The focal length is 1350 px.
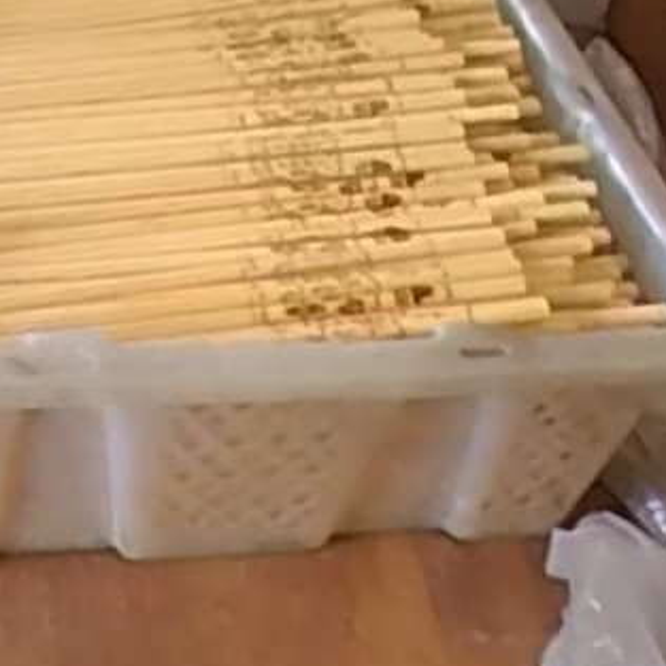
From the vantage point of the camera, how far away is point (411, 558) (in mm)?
590

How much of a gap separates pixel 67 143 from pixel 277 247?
100mm

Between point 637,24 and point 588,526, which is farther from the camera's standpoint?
point 637,24

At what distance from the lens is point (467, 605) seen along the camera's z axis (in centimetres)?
57.8

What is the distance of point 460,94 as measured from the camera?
56.9cm

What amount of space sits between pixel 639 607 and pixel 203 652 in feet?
0.545

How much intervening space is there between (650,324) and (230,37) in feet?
0.730

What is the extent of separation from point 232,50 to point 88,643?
0.254m

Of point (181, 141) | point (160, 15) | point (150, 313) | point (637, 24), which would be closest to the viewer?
point (150, 313)

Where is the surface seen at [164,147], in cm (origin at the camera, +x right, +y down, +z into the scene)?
(-6.7, -7.4, 53.4)

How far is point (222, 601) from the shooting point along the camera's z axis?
0.552 metres

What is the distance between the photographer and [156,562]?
1.847 ft

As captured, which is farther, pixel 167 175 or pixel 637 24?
pixel 637 24

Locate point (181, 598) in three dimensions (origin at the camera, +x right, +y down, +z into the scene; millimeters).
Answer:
(-61, 105, 550)

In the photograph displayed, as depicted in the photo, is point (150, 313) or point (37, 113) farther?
point (37, 113)

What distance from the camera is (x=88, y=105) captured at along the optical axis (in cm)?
54.6

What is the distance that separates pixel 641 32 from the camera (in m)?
0.884

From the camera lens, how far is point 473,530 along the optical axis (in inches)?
23.30

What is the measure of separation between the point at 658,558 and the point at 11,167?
29.6 cm

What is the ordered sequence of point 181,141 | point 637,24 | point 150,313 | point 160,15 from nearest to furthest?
point 150,313 < point 181,141 < point 160,15 < point 637,24

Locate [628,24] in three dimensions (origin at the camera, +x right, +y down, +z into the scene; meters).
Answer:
(0.191, -0.201, 0.884)

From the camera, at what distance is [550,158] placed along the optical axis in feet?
1.837

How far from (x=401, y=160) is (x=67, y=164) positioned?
0.435ft
